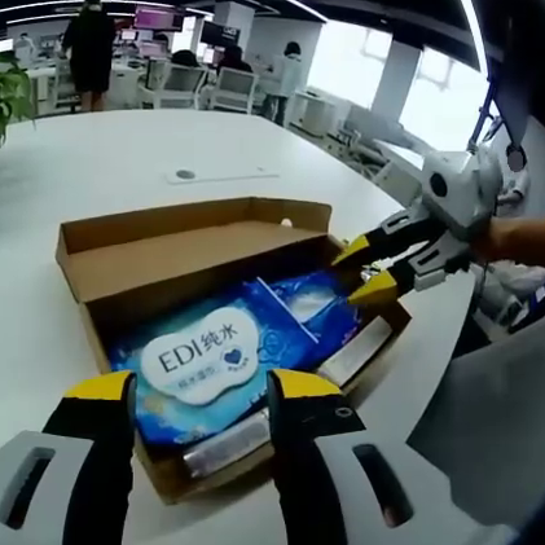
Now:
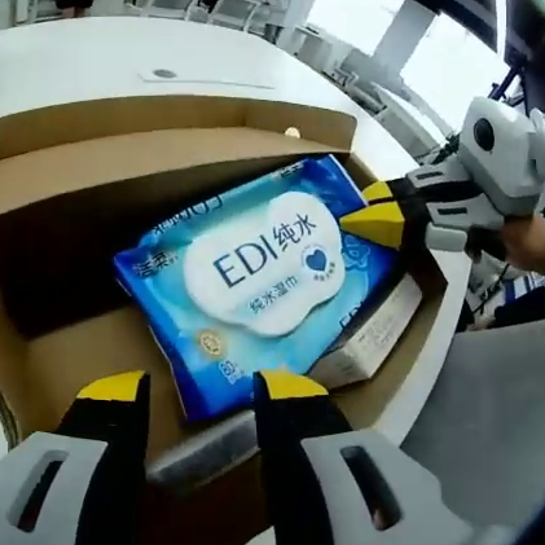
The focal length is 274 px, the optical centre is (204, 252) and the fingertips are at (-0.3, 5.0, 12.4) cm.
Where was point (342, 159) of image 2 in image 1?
[323, 240]
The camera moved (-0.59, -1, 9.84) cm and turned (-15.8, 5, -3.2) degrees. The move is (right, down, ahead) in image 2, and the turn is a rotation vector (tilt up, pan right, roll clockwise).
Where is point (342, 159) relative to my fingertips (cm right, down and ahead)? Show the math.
Same point in image 1: (323, 240)
Lens distortion: too large to triangulate
Depth by eye ≈ 21.4 cm
Right of the camera ≈ 12.4 cm
Down from the camera ≈ -8.3 cm
From the fingertips = (right, down, depth) − fingertips = (12.4, -8.3, 21.4) − (-0.3, 5.0, 12.4) = (12.7, -13.3, 9.0) cm
Is that point where the fingertips would close? no
